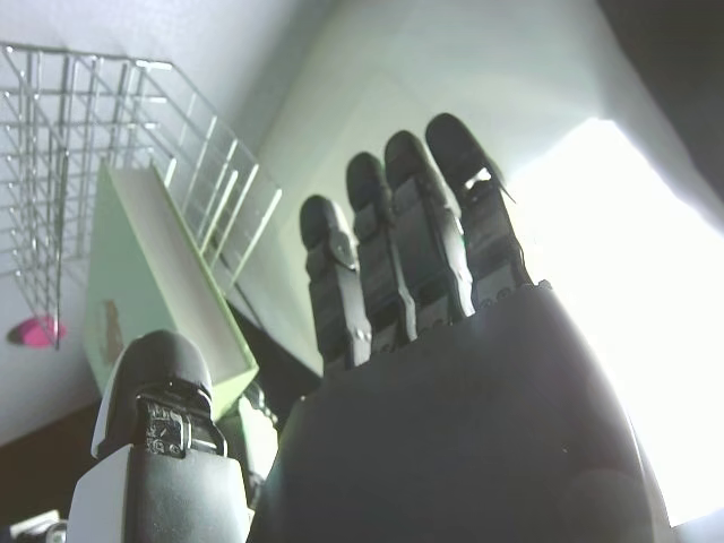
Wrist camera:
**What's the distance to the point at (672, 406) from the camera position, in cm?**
41.9 centimetres

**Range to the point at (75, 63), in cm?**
25.4 centimetres

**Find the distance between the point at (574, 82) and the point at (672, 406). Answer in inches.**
14.9 inches

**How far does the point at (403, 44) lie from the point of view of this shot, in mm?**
400 millimetres

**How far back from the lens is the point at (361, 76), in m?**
0.421 metres

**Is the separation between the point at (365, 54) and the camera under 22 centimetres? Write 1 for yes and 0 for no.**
0

